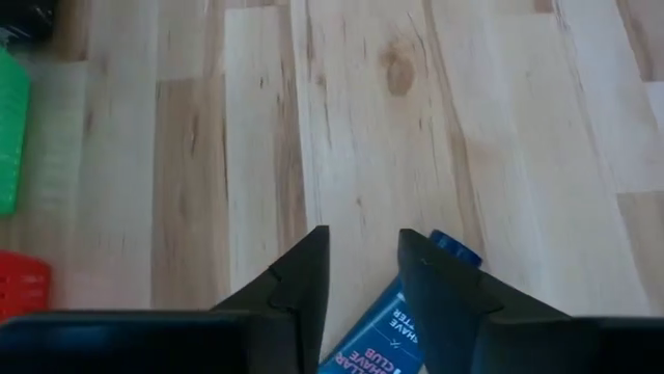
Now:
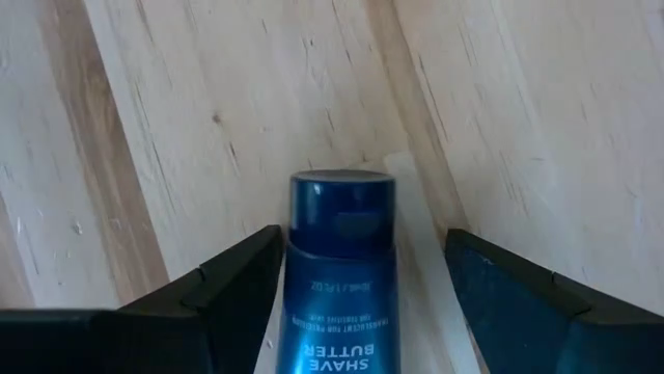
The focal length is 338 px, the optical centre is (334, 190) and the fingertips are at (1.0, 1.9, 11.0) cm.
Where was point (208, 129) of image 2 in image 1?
[353, 207]
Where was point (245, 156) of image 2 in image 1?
[370, 225]
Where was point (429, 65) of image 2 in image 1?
[481, 197]
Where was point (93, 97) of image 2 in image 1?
[292, 176]
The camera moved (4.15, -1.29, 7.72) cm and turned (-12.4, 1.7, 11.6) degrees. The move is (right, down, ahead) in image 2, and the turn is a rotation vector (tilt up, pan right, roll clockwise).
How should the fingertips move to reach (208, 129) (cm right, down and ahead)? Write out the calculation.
Same point in image 1: (353, 207)
Lens distortion: small
With the camera's turn undone = (353, 207) rotated by (12.4, -1.7, -11.6) degrees = (339, 131)
Shift in x = 339 − 208 = 131 px
Pixels from centre = 339 − 334 = 5 px
Depth = (focal length × move right − pixels from centre × move ahead) / shift = (338 × 4.15 − 5 × 7.72) / 131 = (1402.7 − 38.6) / 131 = 1364.1 / 131 = 10.4 cm
Right of the camera = (x − centre x) × depth / focal length = (208 − 334) × 10.4 / 338 = -3.9 cm
Down from the camera = (y − centre y) × depth / focal length = (129 − 190) × 10.4 / 338 = -1.9 cm
Offset = (right, down, depth) − fingertips = (-3.9, -1.9, 10.4) − (1.0, 1.9, 11.0) = (-4.9, -3.8, -0.6) cm
Would the fingertips close on that exact spot? no
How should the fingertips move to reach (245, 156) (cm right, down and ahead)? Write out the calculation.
Same point in image 1: (370, 225)
Lens distortion: small
With the camera's turn undone = (370, 225) rotated by (12.4, -1.7, -11.6) degrees = (359, 145)
Shift in x = 359 − 245 = 114 px
Pixels from centre = 359 − 334 = 25 px
Depth = (focal length × move right − pixels from centre × move ahead) / shift = (338 × 4.15 − 25 × 7.72) / 114 = (1402.7 − 193) / 114 = 1209.7 / 114 = 10.6 cm
Right of the camera = (x − centre x) × depth / focal length = (245 − 334) × 10.6 / 338 = -2.8 cm
Down from the camera = (y − centre y) × depth / focal length = (156 − 190) × 10.6 / 338 = -1.1 cm
Offset = (right, down, depth) − fingertips = (-2.8, -1.1, 10.6) − (1.0, 1.9, 11.0) = (-3.8, -3.0, -0.4) cm
Would the fingertips close on that exact spot? no
